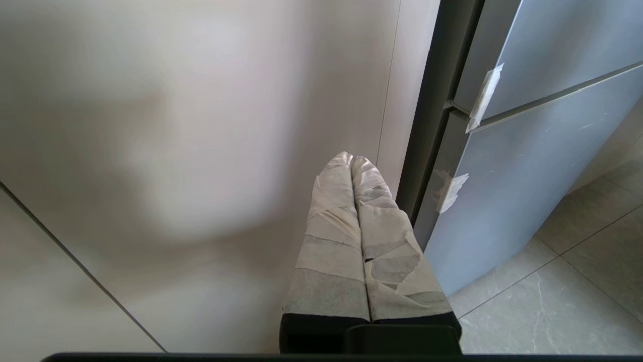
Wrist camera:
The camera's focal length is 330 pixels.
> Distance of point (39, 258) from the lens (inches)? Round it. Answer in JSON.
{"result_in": 15}
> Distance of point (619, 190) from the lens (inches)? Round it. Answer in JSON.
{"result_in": 57}
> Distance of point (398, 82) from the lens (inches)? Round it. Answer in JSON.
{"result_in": 19}
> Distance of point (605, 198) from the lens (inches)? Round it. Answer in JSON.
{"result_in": 55}
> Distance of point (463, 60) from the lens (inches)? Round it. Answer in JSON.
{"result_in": 19}
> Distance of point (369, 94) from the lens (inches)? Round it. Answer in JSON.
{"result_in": 18}
